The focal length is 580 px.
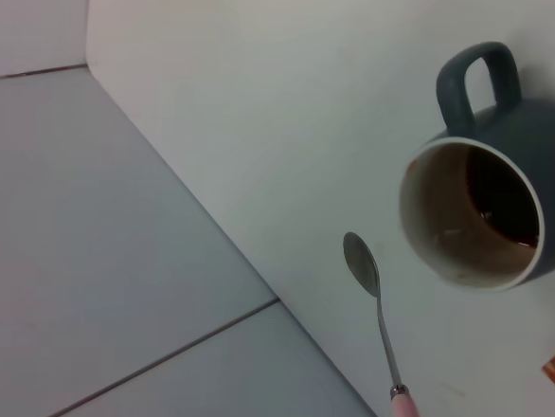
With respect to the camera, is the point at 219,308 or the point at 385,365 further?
the point at 219,308

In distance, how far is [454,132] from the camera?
27.7cm

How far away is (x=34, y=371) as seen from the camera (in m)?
0.45

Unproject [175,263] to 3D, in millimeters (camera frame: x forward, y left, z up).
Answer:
(566, 100, -55)

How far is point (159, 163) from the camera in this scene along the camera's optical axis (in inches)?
26.06

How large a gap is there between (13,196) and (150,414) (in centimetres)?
25.7

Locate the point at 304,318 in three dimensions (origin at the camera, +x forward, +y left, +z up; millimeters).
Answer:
(543, -25, -104)

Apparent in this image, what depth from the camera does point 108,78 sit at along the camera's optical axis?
694mm

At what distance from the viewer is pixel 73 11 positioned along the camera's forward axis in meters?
0.68

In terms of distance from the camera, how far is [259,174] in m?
0.53

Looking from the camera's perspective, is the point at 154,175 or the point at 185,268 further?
the point at 154,175

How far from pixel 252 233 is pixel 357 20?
240mm

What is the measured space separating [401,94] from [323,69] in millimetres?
72

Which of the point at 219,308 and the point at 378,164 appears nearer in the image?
the point at 378,164

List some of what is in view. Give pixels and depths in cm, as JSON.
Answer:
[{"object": "pink spoon", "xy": [379, 315], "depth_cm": 46.3}]

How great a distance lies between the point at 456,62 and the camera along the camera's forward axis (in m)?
0.29

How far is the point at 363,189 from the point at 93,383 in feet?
0.85

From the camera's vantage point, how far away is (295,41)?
451mm
